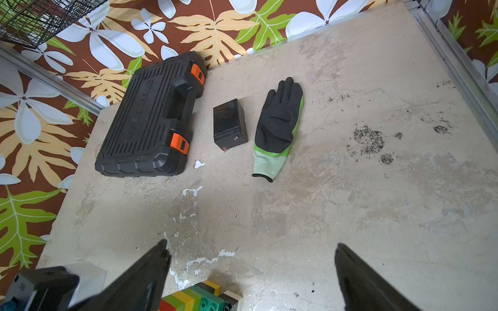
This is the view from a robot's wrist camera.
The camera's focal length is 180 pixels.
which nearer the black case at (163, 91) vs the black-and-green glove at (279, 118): The black-and-green glove
